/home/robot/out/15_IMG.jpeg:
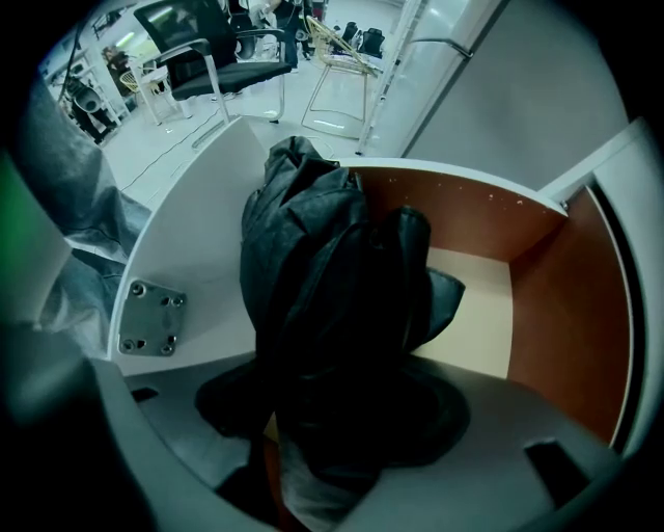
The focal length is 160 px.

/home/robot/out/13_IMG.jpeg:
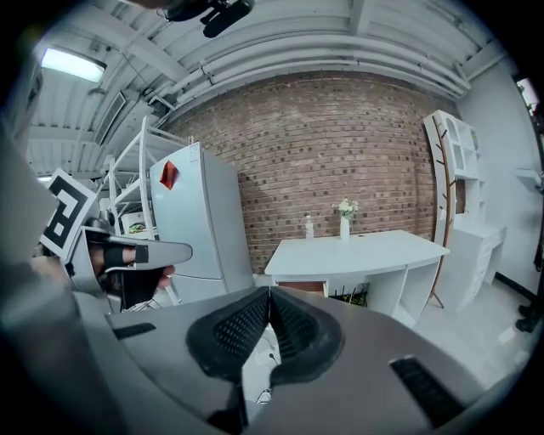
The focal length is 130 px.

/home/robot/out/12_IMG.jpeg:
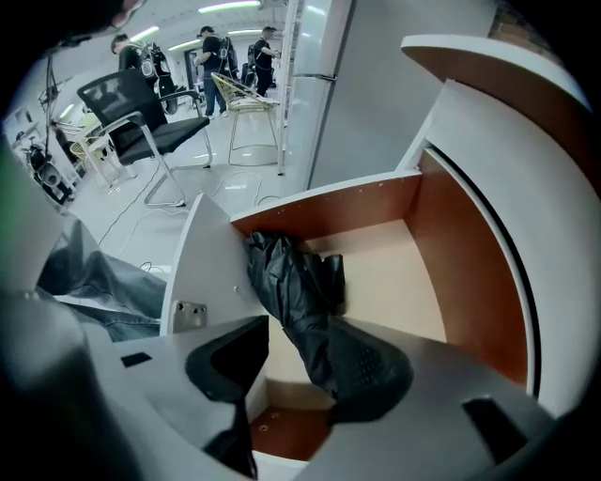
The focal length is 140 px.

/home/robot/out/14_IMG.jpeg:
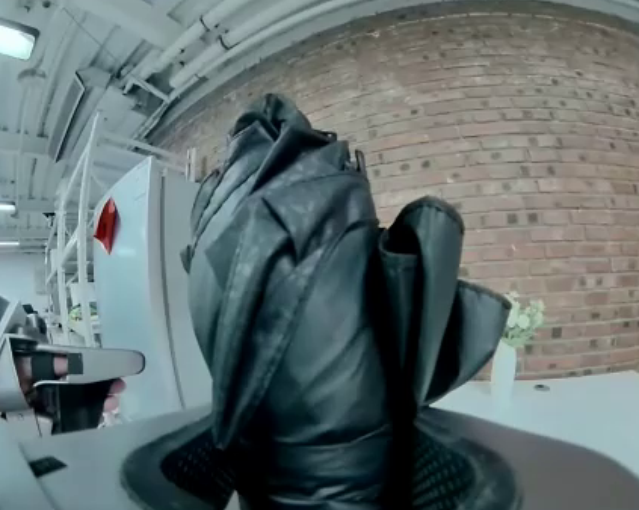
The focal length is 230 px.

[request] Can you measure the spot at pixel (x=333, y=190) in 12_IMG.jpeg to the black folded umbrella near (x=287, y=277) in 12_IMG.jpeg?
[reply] Roughly 11.6 centimeters.
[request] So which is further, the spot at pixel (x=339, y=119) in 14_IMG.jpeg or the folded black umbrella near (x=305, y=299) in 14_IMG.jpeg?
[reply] The spot at pixel (x=339, y=119) in 14_IMG.jpeg.
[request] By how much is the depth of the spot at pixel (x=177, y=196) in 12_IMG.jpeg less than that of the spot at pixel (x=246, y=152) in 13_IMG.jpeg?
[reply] 34.8 centimeters.
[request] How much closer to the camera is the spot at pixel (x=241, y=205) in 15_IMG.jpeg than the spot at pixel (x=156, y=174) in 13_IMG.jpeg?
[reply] 57.9 centimeters.
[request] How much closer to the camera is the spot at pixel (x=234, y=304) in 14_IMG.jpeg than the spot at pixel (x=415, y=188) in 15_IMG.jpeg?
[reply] 3.4 centimeters.
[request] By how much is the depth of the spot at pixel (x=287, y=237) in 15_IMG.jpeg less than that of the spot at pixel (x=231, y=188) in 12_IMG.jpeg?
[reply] 82.9 centimeters.
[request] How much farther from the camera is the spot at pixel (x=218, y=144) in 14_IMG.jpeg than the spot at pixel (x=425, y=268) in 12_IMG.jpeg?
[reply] 109.6 centimeters.
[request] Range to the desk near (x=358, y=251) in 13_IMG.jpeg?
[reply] Roughly 74.2 centimeters.
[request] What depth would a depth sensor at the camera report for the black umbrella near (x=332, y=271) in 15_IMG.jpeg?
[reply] Roughly 7.0 centimeters.
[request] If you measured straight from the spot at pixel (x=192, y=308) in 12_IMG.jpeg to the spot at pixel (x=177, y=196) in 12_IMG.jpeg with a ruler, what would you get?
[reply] Roughly 111.3 centimeters.
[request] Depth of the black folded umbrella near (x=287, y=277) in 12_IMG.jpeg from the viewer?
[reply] Roughly 16.0 centimeters.
